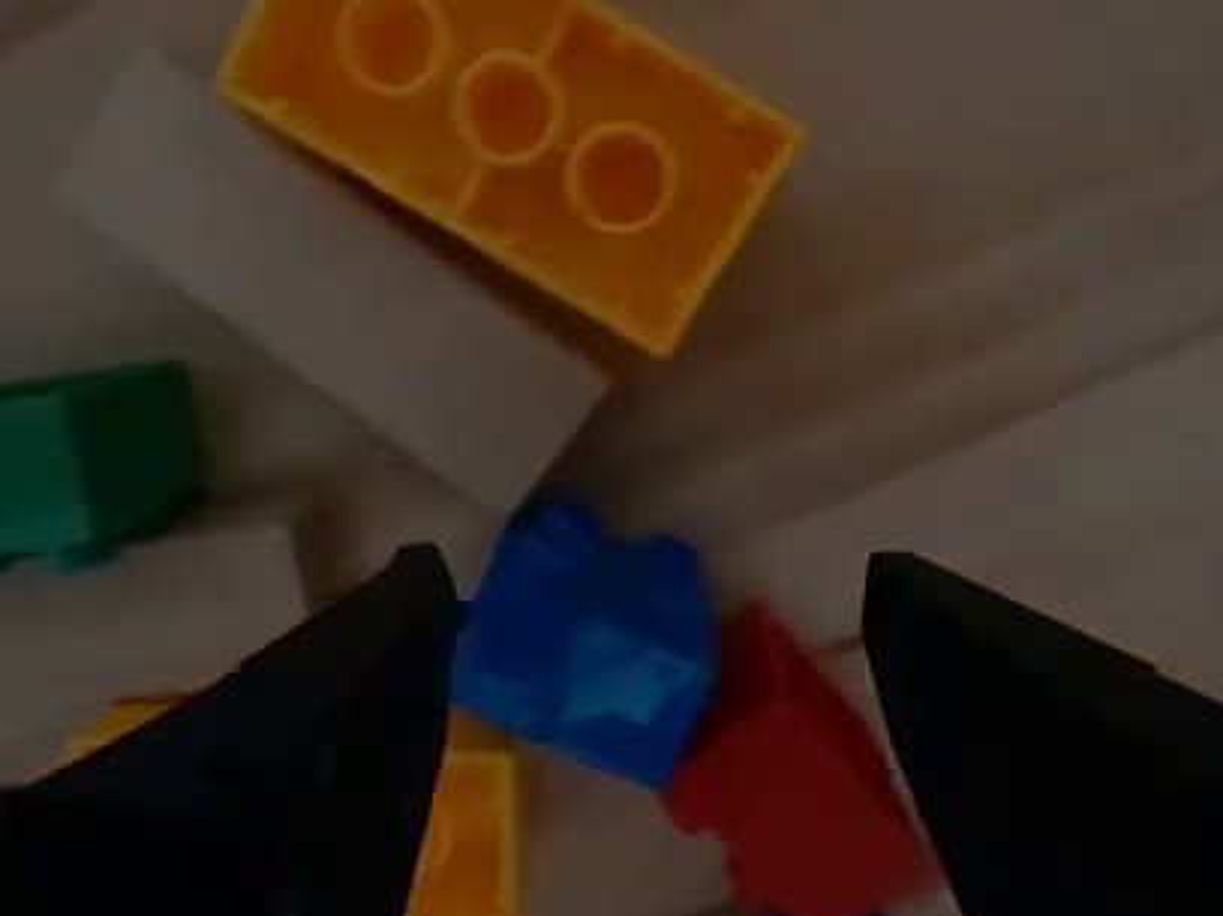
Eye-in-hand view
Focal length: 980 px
### What depth would a depth sensor at the camera report for the small blue brick at (584,644) in millimeters? Just the number.
119

### What depth would a depth sensor at the camera report for the yellow-orange brick at (512,103) in millimeters? Just the number.
117

### What depth would a depth sensor at the camera report for the tan wooden block in millimeters? Just the number.
128

### What depth would a depth sensor at the camera report for the red brick at (800,779) in millimeters? Just the number.
122

### Could you tell me how long the tan wooden block is in the real world in millimeters? Just the number.
89

### What's the spatial distance between the yellow-orange brick at (512,103) and the red brick at (800,779) in millimeters? Just the number.
91

